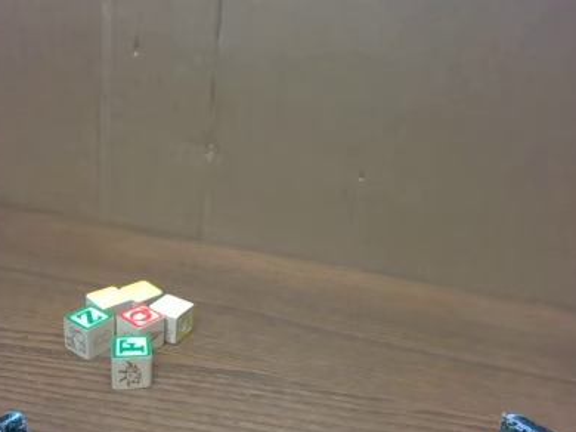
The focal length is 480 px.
Query: How wide is the green-topped cube @ (89, 323) from the gripper's point of view?
(A) 1.8 centimeters
(B) 4.0 centimeters
Result: (B)
